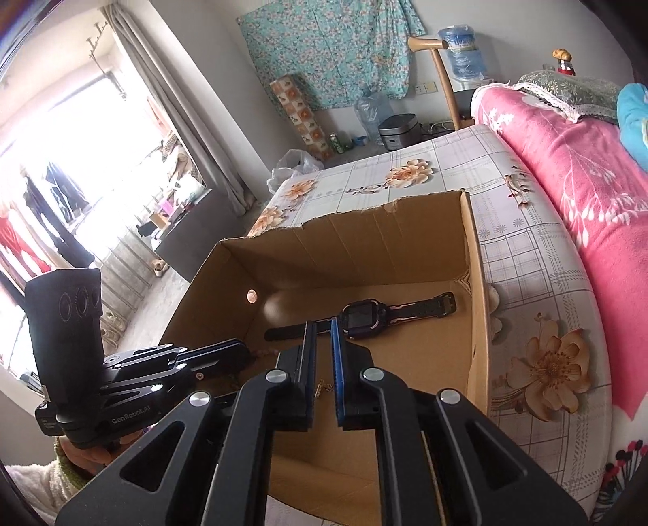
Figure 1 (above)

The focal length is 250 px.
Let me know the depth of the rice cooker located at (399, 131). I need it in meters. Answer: 1.34m
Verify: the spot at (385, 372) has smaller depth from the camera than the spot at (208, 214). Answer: Yes
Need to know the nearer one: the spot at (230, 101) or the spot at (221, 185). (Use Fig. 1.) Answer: The spot at (230, 101)
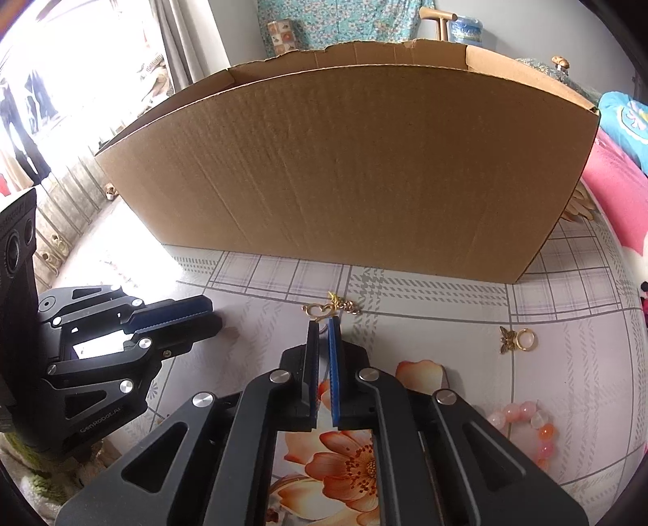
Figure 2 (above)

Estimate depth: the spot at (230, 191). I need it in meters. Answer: 0.12m
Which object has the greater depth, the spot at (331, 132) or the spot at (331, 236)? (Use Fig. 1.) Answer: The spot at (331, 132)
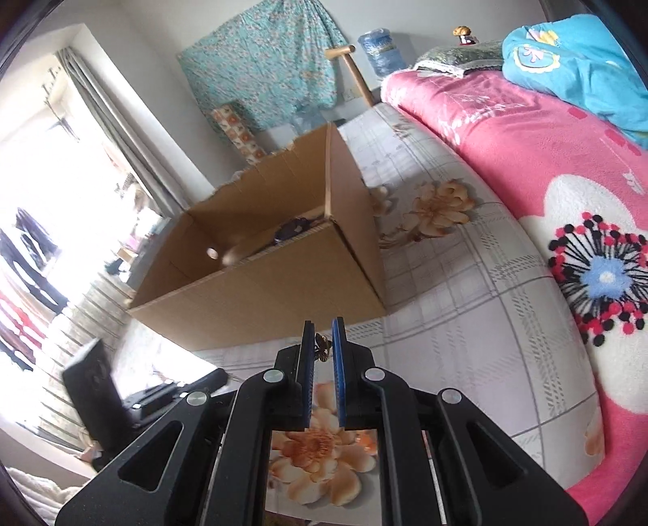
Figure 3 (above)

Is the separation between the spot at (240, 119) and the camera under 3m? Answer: Yes
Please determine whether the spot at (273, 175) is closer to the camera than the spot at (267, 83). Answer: Yes
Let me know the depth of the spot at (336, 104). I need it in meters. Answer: 1.75m
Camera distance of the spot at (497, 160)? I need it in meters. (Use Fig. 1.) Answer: 0.31m
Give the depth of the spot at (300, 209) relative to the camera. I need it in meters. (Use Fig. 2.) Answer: 0.12m
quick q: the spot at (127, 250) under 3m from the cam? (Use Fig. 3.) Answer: Yes
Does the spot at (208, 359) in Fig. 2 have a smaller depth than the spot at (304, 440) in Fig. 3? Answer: Yes
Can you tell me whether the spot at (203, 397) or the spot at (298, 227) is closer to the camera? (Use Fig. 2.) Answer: The spot at (203, 397)
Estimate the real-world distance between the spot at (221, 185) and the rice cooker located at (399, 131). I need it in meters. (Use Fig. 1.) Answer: 1.32m
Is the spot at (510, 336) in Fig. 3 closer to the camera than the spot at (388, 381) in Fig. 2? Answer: No
